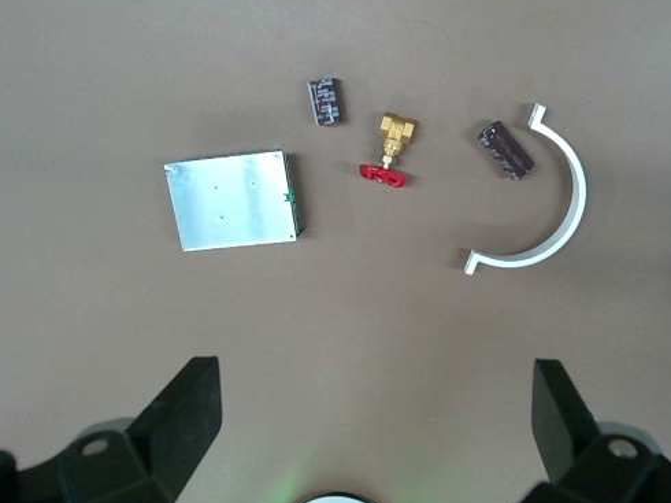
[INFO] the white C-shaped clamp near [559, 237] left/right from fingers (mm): 172 right
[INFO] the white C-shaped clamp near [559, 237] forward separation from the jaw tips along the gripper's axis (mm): 411
